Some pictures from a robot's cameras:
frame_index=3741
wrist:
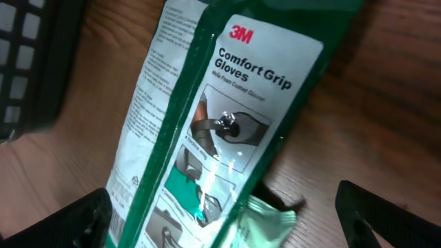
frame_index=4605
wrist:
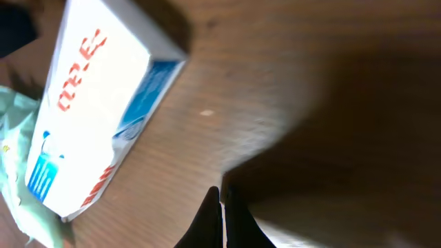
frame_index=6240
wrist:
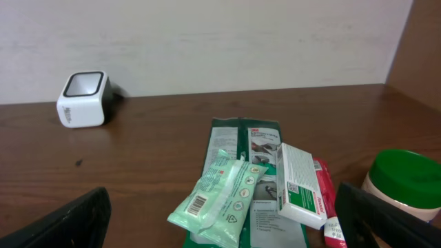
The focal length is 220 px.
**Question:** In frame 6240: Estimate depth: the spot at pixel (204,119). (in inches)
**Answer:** Its depth is about 19.5 in.

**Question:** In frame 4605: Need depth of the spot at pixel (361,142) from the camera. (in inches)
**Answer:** It's 2.8 in away.

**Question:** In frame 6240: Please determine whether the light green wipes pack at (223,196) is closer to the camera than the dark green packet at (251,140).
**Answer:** Yes

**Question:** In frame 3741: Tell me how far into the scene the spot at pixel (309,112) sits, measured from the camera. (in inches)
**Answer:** Somewhere near 6.1 in.

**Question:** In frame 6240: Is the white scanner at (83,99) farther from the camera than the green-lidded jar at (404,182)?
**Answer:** Yes

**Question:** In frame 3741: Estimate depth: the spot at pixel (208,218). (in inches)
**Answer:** I'd say 6.0 in.

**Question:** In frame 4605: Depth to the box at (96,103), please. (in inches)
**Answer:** Somewhere near 3.6 in.

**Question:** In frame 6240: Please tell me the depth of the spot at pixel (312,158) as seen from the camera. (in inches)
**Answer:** I'd say 14.1 in.

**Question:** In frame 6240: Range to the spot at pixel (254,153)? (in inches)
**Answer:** Close to 14.4 in.

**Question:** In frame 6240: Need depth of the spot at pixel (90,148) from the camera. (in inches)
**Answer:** Estimated at 16.1 in.

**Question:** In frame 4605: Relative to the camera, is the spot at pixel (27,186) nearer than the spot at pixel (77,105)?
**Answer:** No

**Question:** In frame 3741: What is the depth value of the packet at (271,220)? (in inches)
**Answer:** The camera is 5.8 in from the packet at (271,220).

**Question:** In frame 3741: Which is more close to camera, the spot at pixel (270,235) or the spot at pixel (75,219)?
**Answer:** Looks like the spot at pixel (75,219).

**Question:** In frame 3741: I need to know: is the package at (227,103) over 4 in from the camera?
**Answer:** Yes

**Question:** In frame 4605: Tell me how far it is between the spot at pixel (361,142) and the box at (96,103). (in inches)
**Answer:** They're about 3.9 in apart.

